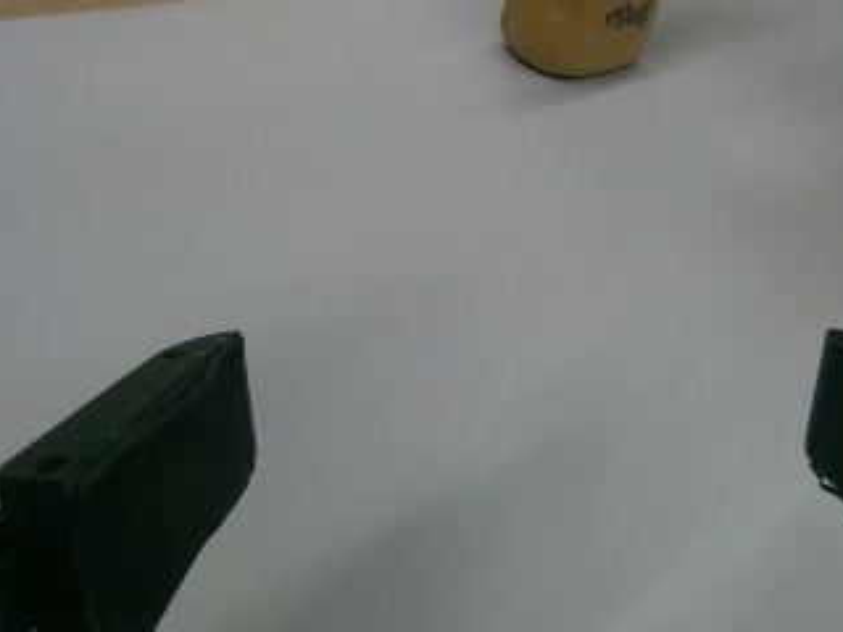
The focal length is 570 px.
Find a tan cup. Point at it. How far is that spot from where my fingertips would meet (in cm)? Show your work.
Where the fingertips would meet: at (518, 354), depth ~ 11.4 cm
Tan cup: at (575, 38), depth ~ 29.1 cm
Ahead = object depth - fingertip depth = 29.1 - 11.4 = 17.7 cm
Right of the fingertips ~ 4.4 cm
Down from the fingertips ~ -15.0 cm
Straight-line distance = sqrt(ahead**2 + right**2 + down**2) = sqrt(17.7**2 + 4.4**2 + (-15.0)**2) = 23.6 cm
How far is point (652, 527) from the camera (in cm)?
14.5
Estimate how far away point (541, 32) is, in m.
0.296
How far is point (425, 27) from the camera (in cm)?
33.8
